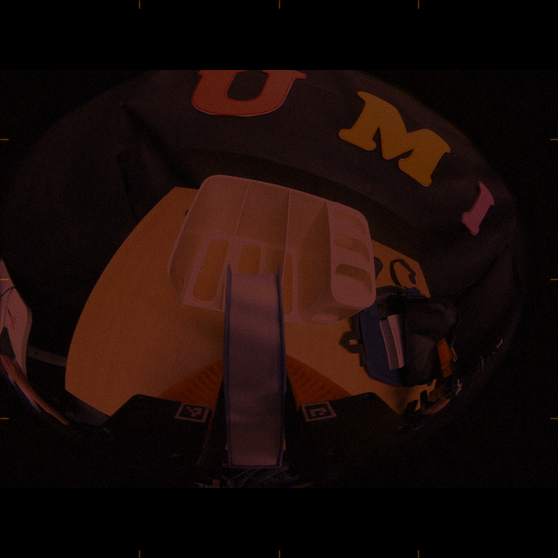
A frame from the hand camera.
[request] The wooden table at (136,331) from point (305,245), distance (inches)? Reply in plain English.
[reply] As the crow flies, the wooden table at (136,331) to point (305,245) is 16.9 inches.
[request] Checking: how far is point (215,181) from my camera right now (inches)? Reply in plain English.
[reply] From the viewpoint of this photo, point (215,181) is 11.3 inches away.
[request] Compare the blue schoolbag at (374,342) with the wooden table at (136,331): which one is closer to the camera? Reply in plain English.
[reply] Between the blue schoolbag at (374,342) and the wooden table at (136,331), the one closer to the camera is the wooden table.
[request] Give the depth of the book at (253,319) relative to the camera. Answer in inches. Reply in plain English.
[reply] The camera sees the book at (253,319) at a depth of 4.8 inches.
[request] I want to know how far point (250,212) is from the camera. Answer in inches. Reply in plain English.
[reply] In camera coordinates, point (250,212) has a depth of 14.3 inches.
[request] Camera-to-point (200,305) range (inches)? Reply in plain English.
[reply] The depth of point (200,305) is 13.3 inches.
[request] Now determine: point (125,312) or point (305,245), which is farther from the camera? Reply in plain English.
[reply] When point (125,312) and point (305,245) are compared by camera distance, the farther is point (305,245).
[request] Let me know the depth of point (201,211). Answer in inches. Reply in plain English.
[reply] The range from the camera to point (201,211) is 12.3 inches.
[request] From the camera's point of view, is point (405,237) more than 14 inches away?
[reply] yes
